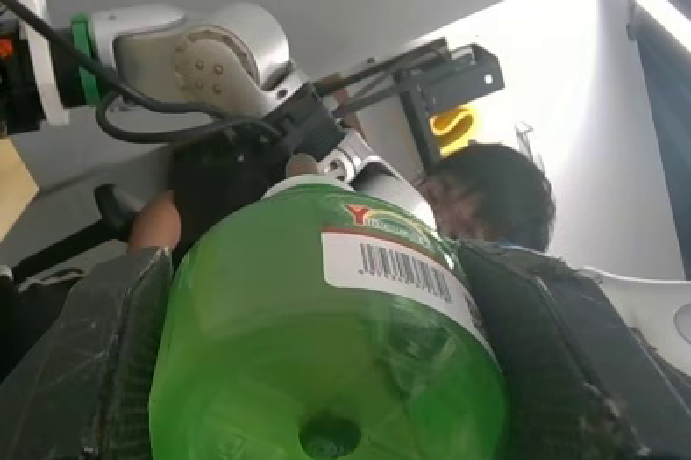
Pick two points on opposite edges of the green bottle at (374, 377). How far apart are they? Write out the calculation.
Actual span ≈ 3.9 cm
Opposite edges: (163, 336), (505, 403)
Apparent span = sqrt((505 - 163)^2 + (403 - 336)^2) = 349 px
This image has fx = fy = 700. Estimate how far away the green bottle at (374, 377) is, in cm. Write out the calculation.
Depth = focal length * actual span / apparent span = 700 * 3.9 / 349 = 7.8 cm
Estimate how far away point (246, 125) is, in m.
0.389
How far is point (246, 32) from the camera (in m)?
0.374
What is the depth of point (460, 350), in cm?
7.2
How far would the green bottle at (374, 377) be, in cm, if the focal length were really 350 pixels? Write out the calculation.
Depth = focal length * actual span / apparent span = 350 * 3.9 / 349 = 3.9 cm
